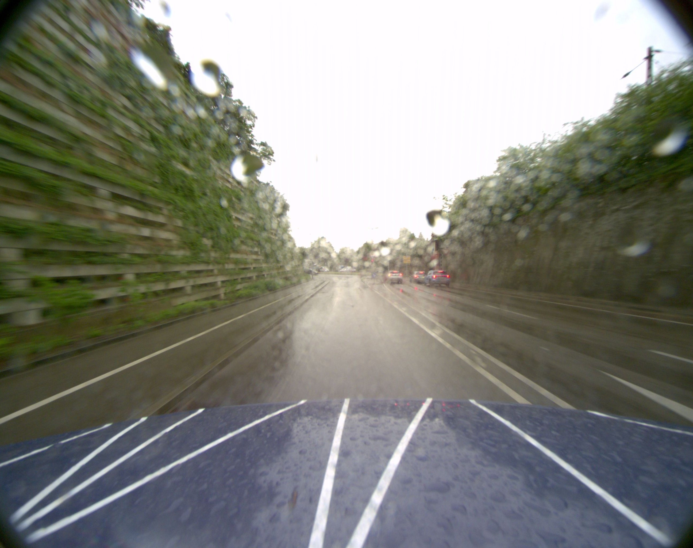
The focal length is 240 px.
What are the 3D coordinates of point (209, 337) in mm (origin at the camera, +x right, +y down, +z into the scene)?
(-3416, 1485, 5995)

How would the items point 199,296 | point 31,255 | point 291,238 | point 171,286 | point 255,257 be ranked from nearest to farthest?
point 31,255 < point 171,286 < point 199,296 < point 255,257 < point 291,238

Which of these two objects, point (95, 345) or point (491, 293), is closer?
point (95, 345)

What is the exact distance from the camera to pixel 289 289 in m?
20.0

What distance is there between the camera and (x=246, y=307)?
10.7 meters

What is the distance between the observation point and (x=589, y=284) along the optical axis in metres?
10.6

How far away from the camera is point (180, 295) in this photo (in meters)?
9.15

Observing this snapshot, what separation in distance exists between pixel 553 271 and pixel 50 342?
18337 mm

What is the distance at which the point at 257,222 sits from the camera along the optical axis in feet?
65.9

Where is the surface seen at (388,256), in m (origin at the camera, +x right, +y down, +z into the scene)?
(9.98, -4.95, 59.09)

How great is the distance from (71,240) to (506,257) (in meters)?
21.4

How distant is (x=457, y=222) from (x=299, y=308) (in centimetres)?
2019

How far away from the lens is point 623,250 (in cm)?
945

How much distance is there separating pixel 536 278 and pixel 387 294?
8.57 metres

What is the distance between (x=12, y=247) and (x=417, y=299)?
13.6 meters

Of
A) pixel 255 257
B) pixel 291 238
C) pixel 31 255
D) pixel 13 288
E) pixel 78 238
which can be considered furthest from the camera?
pixel 291 238

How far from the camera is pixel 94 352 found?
4571 millimetres

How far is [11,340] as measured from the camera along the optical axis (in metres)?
4.31

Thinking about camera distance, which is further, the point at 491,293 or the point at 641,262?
the point at 491,293

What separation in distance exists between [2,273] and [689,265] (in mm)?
16930

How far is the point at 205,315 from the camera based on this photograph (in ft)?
27.0

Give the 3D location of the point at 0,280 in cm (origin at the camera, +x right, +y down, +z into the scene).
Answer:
(-611, 6, 428)

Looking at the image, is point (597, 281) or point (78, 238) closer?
point (78, 238)
